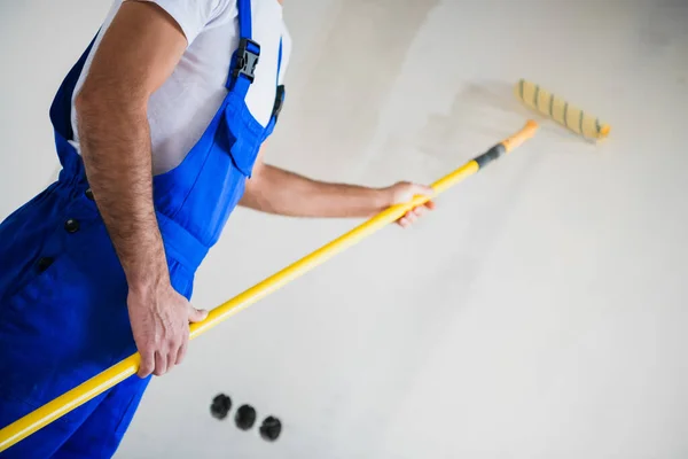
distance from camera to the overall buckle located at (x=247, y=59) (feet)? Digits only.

4.6

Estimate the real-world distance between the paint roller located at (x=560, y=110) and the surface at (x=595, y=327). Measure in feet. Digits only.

1.5

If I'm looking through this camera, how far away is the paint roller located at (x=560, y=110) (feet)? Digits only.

6.3

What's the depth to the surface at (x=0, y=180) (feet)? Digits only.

6.9

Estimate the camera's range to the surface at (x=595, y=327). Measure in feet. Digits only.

6.2

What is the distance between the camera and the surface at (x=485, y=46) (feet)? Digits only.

6.7

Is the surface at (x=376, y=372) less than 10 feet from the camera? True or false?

True.

